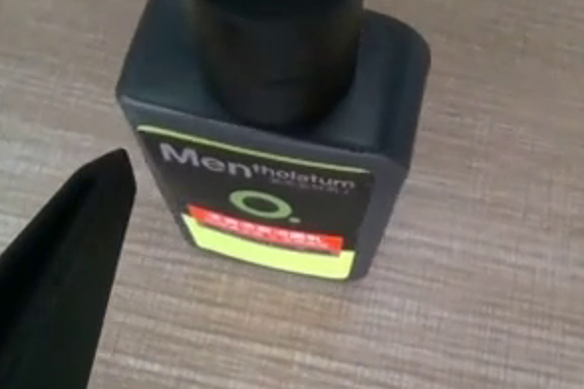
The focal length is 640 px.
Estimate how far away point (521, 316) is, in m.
0.22
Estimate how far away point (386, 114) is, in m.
0.14
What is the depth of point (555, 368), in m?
0.22
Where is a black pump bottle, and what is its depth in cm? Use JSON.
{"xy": [271, 86], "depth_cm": 12.5}
